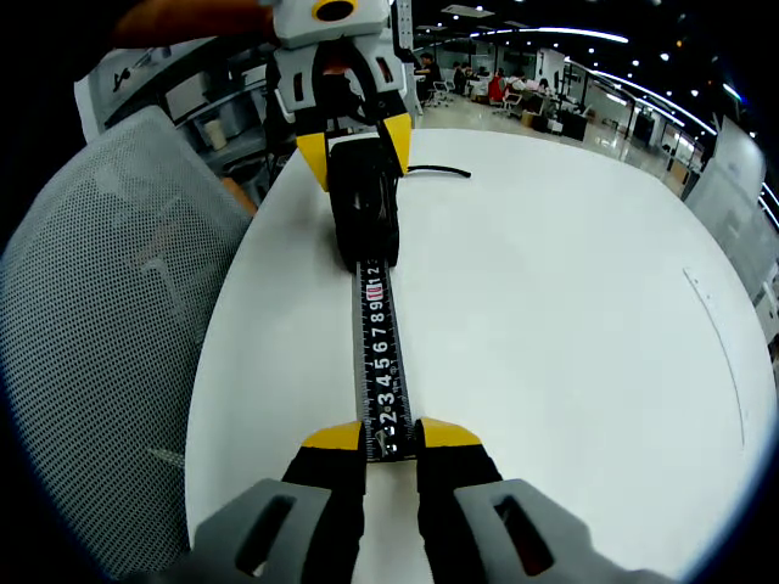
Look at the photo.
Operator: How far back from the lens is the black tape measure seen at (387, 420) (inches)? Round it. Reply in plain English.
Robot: 4 in.
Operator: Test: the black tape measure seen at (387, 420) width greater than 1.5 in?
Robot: no
